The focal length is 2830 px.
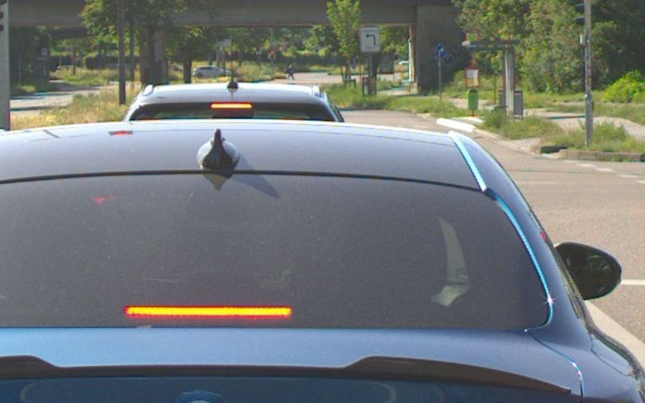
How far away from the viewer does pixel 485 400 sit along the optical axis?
4712mm

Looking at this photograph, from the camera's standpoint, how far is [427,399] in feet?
14.8

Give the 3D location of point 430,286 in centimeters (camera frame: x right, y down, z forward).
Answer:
(19, 15, 503)

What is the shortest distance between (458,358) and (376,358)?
0.16 m

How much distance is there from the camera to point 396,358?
486 cm

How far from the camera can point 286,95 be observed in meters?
15.6

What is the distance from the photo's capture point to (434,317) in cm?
498

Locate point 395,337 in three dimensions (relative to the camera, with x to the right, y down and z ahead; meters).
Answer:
(0.12, 0.23, 4.85)

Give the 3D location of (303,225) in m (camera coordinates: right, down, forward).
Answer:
(-0.04, 0.04, 5.17)

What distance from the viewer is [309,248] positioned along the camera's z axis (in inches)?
186

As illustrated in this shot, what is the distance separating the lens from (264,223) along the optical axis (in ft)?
16.3

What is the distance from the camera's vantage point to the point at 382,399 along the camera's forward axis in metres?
4.56

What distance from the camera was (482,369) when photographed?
15.8ft
